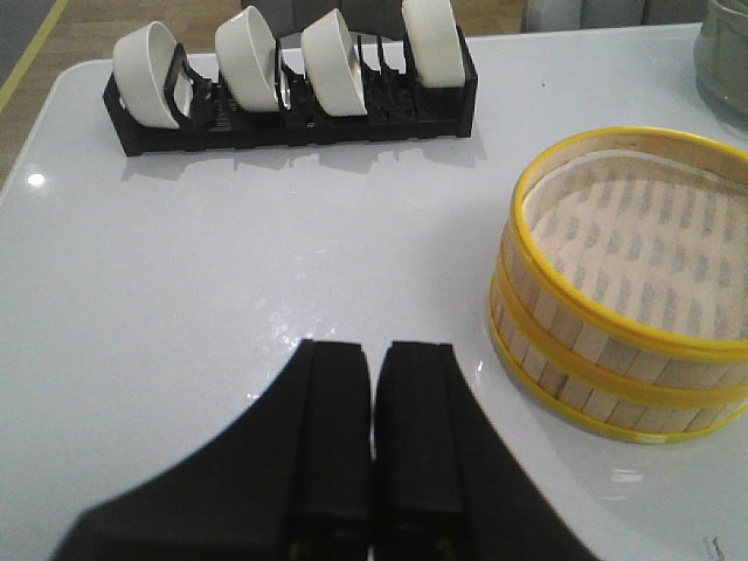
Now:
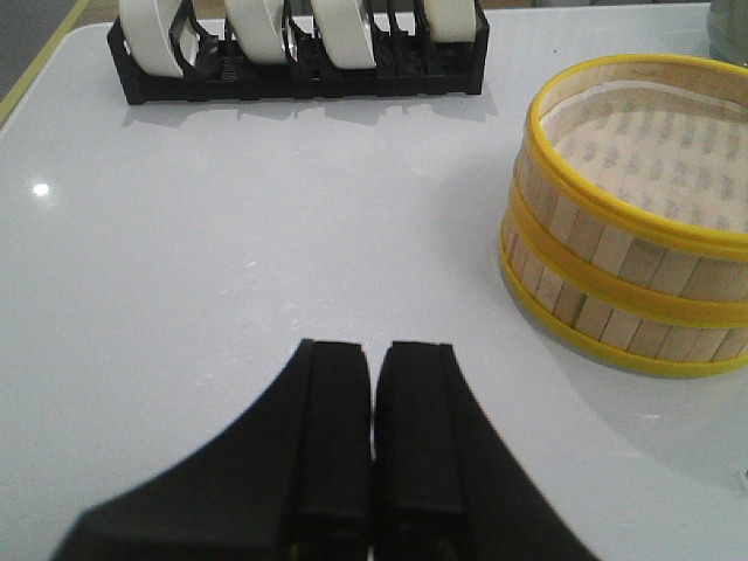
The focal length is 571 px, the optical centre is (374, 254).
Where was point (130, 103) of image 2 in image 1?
[128, 154]
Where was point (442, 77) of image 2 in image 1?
[432, 122]
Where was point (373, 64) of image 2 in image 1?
[364, 112]
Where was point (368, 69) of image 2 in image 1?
[360, 116]
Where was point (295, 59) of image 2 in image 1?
[287, 106]
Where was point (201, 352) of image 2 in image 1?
[209, 428]
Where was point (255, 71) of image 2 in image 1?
[249, 121]
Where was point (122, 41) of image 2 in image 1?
[117, 98]
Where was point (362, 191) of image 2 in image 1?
[357, 248]
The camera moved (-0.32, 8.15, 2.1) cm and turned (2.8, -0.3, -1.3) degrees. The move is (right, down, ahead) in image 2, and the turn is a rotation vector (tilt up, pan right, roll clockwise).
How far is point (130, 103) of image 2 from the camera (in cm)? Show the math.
Same point in image 1: (128, 154)
Lens distortion: small
Without the rotation = (128, 154) rotated by (-2.8, 0.3, 1.3) degrees = (135, 177)
Disparity in y = 177 - 103 = 74 px
Pixels from centre = 177 - 254 = -77 px
Depth = (focal length × move down - pixels from centre × move ahead) / disparity = (571 × 8.15 - (-77) × 2.1) / 74 = (4653.65 - (-161.7)) / 74 = 4815.35 / 74 = 65.1 cm
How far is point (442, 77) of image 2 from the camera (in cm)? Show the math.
Same point in image 1: (432, 122)
Lens distortion: small
Without the rotation = (432, 122) rotated by (-2.8, 0.3, 1.3) degrees = (437, 152)
Disparity in y = 152 - 77 = 75 px
Pixels from centre = 152 - 254 = -102 px
Depth = (focal length × move down - pixels from centre × move ahead) / disparity = (571 × 8.15 - (-102) × 2.1) / 75 = (4653.65 - (-214.2)) / 75 = 4867.85 / 75 = 64.9 cm
